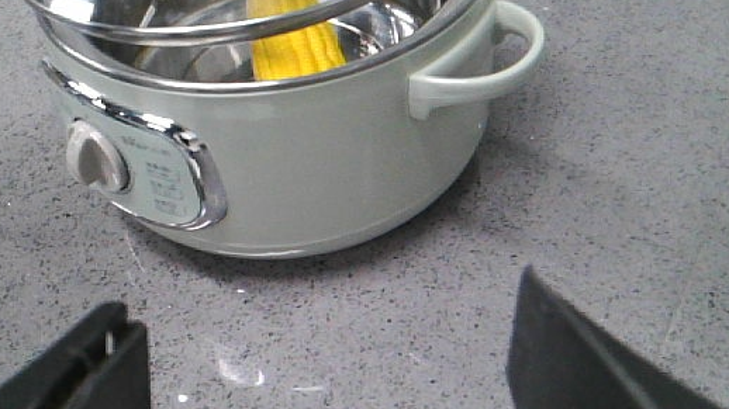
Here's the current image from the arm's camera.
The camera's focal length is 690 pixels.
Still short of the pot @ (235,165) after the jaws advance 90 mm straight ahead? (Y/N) Y
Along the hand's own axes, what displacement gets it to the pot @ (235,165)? Measured from the fingertips in the gripper's frame, the pot @ (235,165) lies 38 mm to the left, 41 mm down and 189 mm forward.
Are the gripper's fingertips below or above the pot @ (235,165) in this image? The gripper's fingertips appear below the pot @ (235,165) in the image.
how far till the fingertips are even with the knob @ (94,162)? The knob @ (94,162): 209 mm.
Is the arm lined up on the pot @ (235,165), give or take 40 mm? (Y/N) N
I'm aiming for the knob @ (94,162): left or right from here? Left, I think.
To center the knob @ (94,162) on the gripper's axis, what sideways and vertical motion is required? Move 107 mm to the left and 47 mm down.
